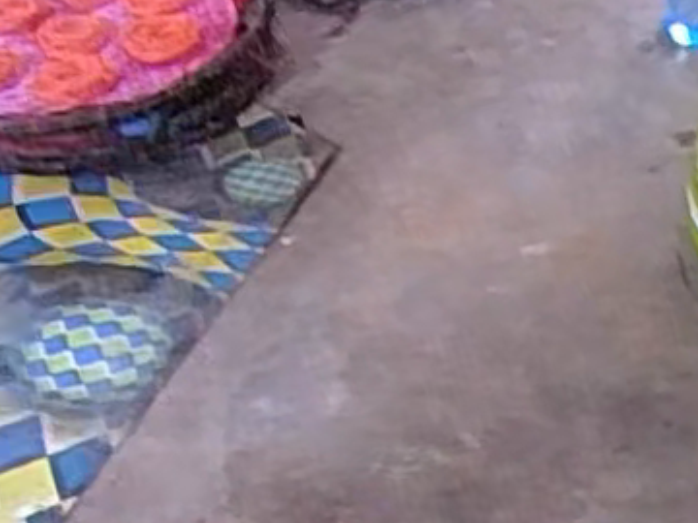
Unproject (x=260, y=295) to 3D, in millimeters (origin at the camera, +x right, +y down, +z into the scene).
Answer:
(-75, 29, 1133)

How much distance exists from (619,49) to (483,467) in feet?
2.153

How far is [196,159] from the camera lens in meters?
1.302

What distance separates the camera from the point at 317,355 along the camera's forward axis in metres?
1.072

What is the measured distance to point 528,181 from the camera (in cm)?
126.8

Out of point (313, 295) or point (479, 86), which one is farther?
point (479, 86)

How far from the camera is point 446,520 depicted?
93.3 centimetres

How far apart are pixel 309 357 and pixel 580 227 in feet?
0.965

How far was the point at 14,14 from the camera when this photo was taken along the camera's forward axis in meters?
1.405

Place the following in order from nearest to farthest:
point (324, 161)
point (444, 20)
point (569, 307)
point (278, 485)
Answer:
point (278, 485), point (569, 307), point (324, 161), point (444, 20)

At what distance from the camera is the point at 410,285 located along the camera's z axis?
113.8cm

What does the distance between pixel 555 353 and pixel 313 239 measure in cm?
26.3

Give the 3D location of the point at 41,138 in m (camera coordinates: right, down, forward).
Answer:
(-0.286, -0.114, 1.256)

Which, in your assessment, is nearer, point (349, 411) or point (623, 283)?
point (349, 411)

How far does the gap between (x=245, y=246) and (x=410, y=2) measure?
47.5 centimetres

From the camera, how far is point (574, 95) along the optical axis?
139.6cm

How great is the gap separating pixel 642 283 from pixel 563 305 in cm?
7.2

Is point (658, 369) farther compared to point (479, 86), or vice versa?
point (479, 86)

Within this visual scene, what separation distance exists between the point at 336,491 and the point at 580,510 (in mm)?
175

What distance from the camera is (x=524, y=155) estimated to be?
1304 millimetres

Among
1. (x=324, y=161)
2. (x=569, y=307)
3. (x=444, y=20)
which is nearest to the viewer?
(x=569, y=307)

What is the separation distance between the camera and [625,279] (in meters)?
1.127

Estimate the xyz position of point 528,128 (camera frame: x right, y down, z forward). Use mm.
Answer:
(181, -133, 1342)
